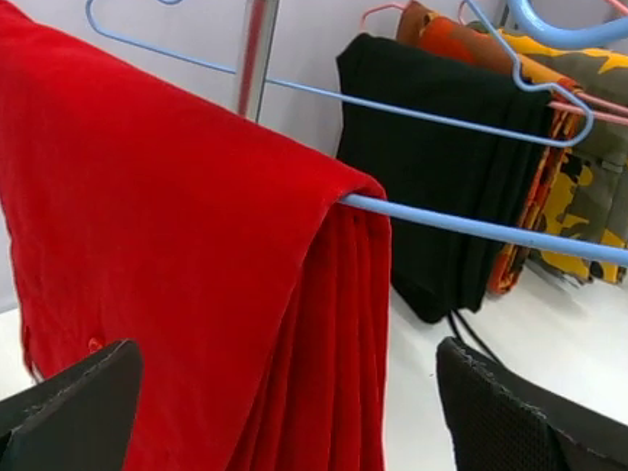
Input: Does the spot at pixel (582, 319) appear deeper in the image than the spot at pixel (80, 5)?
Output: Yes.
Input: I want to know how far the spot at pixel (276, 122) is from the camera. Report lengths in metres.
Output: 0.725 m.
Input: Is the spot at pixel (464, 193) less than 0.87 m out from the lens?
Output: Yes.
